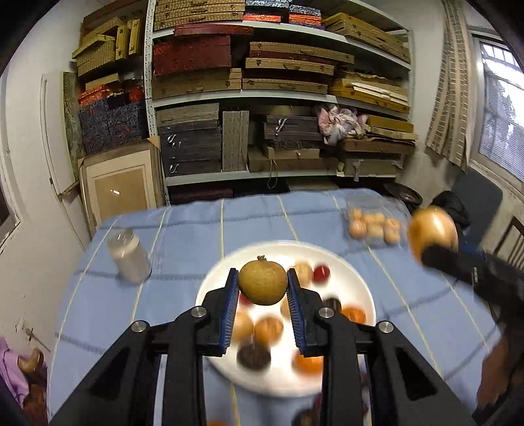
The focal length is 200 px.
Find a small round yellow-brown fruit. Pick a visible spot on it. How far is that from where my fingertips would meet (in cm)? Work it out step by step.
Where the fingertips would meet: pixel (262, 275), depth ≈ 13.1 cm
Small round yellow-brown fruit: pixel (262, 286), depth ≈ 10.7 cm
Ahead = object depth - fingertip depth = 10.7 - 13.1 = -2.4 cm
Right of the fingertips ≈ 0.0 cm
Down from the fingertips ≈ 0.0 cm
Distance = √(ahead² + right² + down²) = √((-2.4)² + 0.0² + 0.0²) = 2.4 cm
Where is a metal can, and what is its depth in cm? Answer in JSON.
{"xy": [129, 259], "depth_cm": 27.7}
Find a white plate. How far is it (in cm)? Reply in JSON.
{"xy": [359, 285], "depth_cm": 28.6}
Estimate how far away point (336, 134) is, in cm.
110.0
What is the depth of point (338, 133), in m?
1.097
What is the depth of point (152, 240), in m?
0.409
